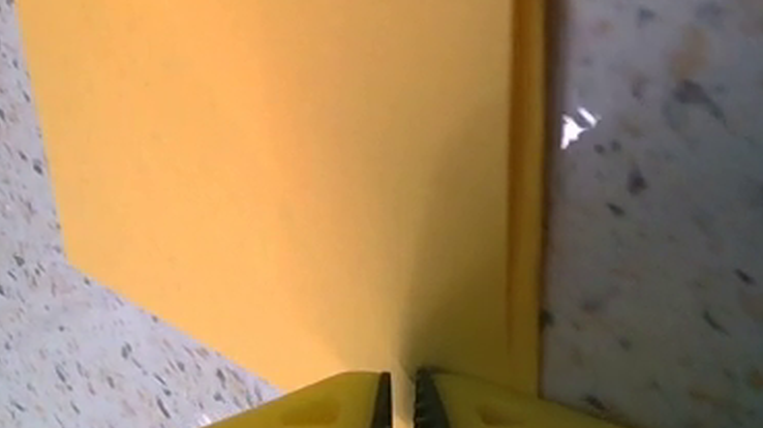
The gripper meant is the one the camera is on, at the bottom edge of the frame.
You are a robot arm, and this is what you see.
Q1. How far is the paper at [292, 1] from where the fingertips are?
1: 24 mm
2: 49 mm
A1. 2

